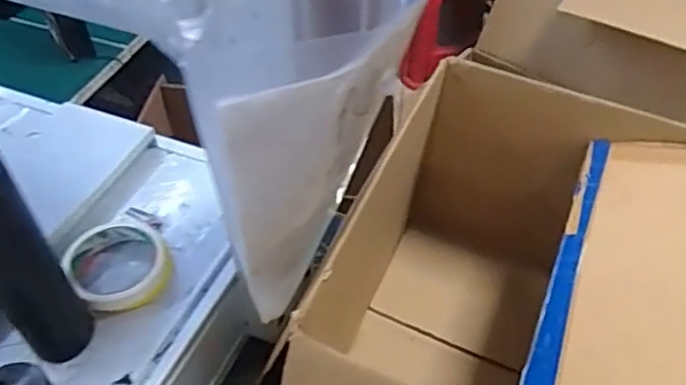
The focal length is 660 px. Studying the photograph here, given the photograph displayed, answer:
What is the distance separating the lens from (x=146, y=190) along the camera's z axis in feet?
2.379

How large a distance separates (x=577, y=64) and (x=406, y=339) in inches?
46.97

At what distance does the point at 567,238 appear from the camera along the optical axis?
27.86 inches

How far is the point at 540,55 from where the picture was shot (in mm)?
1866

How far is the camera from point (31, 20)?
1331 mm

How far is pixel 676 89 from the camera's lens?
172.2cm

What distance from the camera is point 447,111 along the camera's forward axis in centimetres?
90.1

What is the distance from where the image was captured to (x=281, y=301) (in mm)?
632

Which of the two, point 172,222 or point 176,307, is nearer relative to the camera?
point 176,307

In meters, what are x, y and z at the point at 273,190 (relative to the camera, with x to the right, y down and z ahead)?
(-0.051, -0.001, 0.487)

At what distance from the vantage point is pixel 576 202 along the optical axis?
0.752 meters

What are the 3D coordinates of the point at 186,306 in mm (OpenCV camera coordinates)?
(-146, 107, 616)

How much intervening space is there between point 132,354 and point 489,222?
1.816 feet

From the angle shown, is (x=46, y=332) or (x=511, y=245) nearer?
(x=46, y=332)

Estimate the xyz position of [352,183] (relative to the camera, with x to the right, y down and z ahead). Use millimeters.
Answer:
(11, -9, 721)

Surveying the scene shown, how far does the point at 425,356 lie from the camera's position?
917mm

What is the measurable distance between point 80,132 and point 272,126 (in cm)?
42.8

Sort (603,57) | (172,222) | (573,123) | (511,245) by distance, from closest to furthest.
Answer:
(172,222), (573,123), (511,245), (603,57)

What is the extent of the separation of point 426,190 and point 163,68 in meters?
0.649

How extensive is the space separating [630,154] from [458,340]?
363 millimetres

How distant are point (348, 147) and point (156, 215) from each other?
0.933 ft

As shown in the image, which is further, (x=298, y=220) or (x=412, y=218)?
(x=412, y=218)

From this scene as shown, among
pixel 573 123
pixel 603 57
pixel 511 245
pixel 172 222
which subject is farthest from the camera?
pixel 603 57
